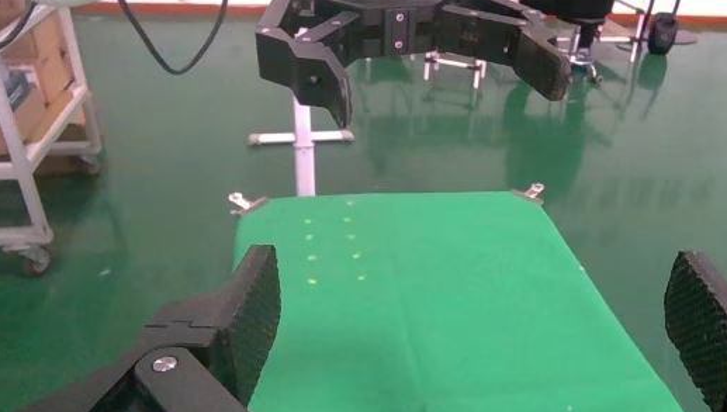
* **more distant: pixel (217, 120) or pixel (28, 387):** Pixel (217, 120)
* **measured depth of pixel (443, 106):** 375 centimetres
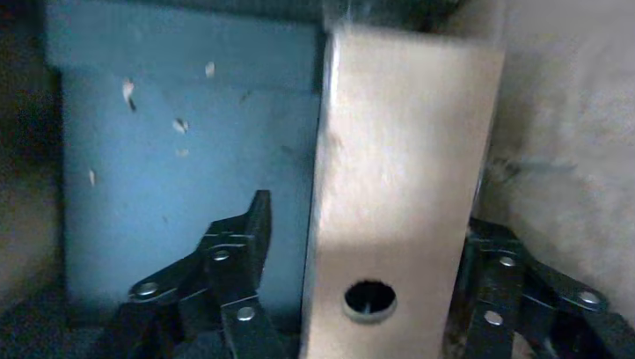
* **measured depth of pixel (72, 162):** 26 centimetres
